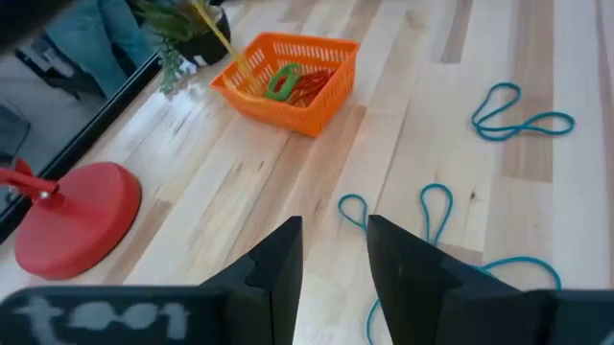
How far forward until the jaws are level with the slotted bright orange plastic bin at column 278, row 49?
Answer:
Something like 14.0 in.
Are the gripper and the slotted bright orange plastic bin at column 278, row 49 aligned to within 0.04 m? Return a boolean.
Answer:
false
